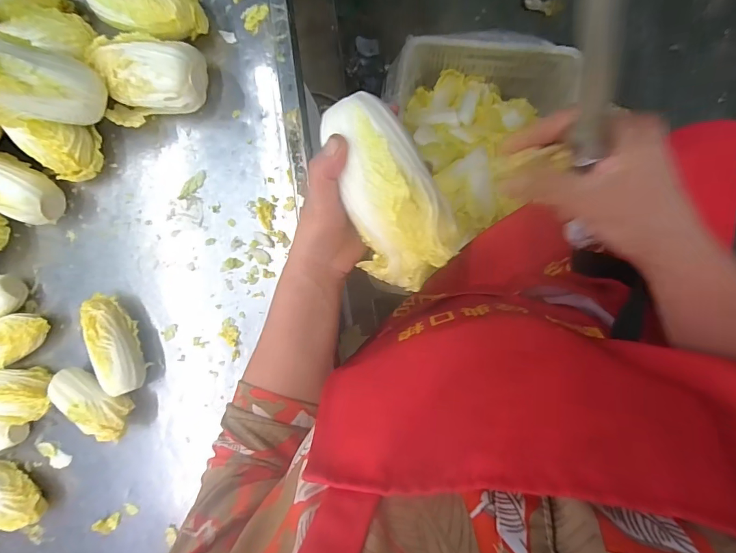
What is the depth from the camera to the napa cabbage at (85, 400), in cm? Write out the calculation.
Opposite edges: (50, 381), (125, 428)
Physical span parallel to the image plane ≈ 11.1 cm
Span in pixels = sqrt((125 - 50)^2 + (428 - 381)^2) = 89 px
Focal length ≈ 400 px
Depth = focal length * physical span / span in pixels = 400 * 11.1 / 89 = 49.9 cm
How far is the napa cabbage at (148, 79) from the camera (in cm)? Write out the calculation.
Opposite edges: (88, 62), (207, 63)
Physical span parallel to the image plane ≈ 14.3 cm
Span in pixels = sqrt((207 - 88)^2 + (63 - 62)^2) = 119 px
Depth = focal length * physical span / span in pixels = 400 * 14.3 / 119 = 48.1 cm
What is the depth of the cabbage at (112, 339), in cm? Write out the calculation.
Opposite edges: (99, 293), (124, 394)
Physical span parallel to the image plane ≈ 12.8 cm
Span in pixels = sqrt((124 - 99)^2 + (394 - 293)^2) = 104 px
Depth = focal length * physical span / span in pixels = 400 * 12.8 / 104 = 49.2 cm
